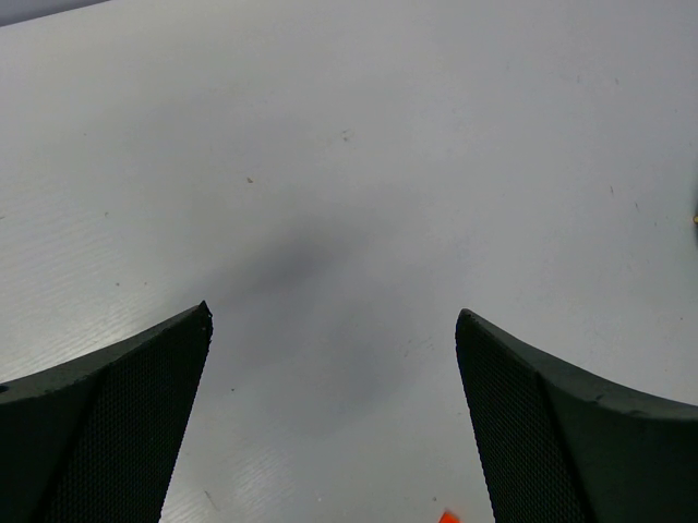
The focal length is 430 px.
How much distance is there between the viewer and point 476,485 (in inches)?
12.97

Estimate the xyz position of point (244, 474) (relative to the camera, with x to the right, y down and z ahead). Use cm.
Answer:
(-6.6, 13.6, 27.4)

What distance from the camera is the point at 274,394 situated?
28.6 cm

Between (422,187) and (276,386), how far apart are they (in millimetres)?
188

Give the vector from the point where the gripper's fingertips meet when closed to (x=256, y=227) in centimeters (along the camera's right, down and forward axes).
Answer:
(-5.7, -4.3, 14.6)

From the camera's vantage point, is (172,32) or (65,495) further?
(172,32)

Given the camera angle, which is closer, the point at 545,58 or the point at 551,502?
the point at 551,502

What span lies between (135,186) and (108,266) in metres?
0.053

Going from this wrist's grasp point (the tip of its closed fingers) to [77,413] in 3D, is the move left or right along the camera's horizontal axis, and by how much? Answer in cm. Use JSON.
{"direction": "left", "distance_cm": 4.4}

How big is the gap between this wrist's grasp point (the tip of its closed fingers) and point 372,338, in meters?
0.170

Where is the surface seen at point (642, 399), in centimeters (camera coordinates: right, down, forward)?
(5.2, 2.4, 7.4)

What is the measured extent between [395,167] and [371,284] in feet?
0.314

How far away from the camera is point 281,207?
302 millimetres

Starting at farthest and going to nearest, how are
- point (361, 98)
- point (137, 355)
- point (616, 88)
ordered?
1. point (616, 88)
2. point (361, 98)
3. point (137, 355)

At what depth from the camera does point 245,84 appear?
304 mm

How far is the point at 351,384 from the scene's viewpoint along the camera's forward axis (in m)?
0.305

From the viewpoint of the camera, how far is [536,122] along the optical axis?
1.287 feet

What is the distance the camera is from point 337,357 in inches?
11.95

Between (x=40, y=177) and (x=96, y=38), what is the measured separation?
0.098 m

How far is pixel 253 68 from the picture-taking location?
0.307 metres

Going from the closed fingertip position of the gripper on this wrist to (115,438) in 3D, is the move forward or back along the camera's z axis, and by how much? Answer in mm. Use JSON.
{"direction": "back", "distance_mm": 59}

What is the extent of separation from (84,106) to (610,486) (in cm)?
31.9

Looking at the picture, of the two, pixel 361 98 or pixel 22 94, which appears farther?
pixel 361 98

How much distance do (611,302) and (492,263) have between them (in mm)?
139

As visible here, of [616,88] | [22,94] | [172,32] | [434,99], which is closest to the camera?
[22,94]

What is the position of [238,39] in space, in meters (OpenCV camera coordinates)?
(-0.079, -0.162, 0.305)

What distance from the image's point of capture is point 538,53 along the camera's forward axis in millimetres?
403
